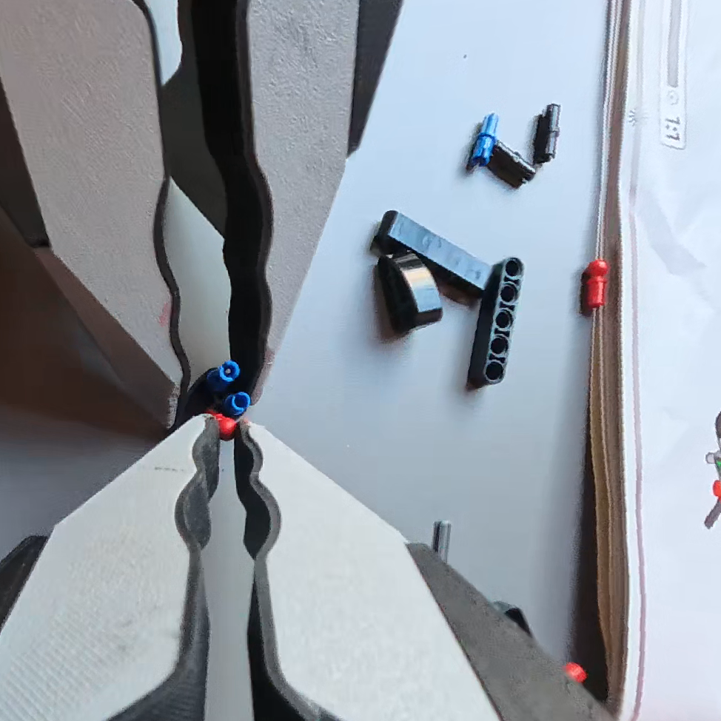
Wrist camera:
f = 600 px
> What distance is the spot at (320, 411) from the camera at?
7.0 inches
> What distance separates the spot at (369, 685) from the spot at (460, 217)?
6.5 inches
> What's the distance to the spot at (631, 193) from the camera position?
9.1 inches
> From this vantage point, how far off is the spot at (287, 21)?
4.6 inches
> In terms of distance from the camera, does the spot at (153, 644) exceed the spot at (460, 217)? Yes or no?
No
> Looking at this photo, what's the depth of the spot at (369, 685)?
2.7 inches
